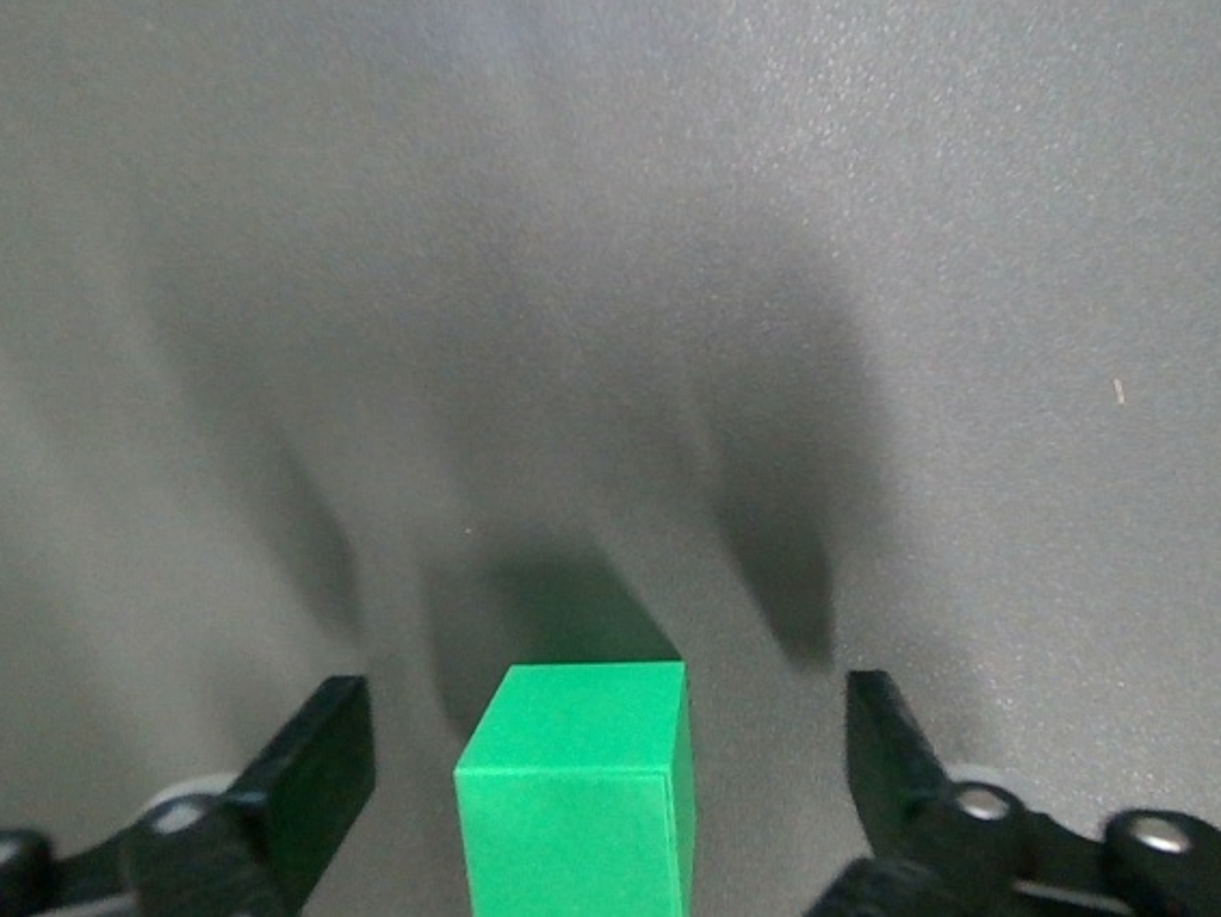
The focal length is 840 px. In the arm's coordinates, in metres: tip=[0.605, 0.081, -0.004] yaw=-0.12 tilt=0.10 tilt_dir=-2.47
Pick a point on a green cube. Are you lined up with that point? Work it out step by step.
Green cube: at (577, 790)
Spot straight below the gripper: (612, 731)
Error right in the image ≈ 0.000 m
Error up in the image ≈ 0.013 m (measured parallel to the ground, though from here the point appears below the landing spot)
Image right, in the arm's axes = (cos(yaw), sin(yaw)) = (cos(-0.12), sin(-0.12)) = (0.993, -0.120)
Image up, in the arm's axes = (-sin(yaw), cos(yaw)) = (0.120, 0.993)
Move = error right × image right + error up × image up = 0.000 × (0.993, -0.120) + 0.013 × (0.120, 0.993) = (0.002, 0.013) m
Target = tip + move = (0.605, 0.081) + (0.002, 0.013) = (0.607, 0.094) m
Distance to move = √(0.002² + 0.013²) = 0.013 m
Lined up (within 0.02 m)? 0.013 < 0.02, so yes
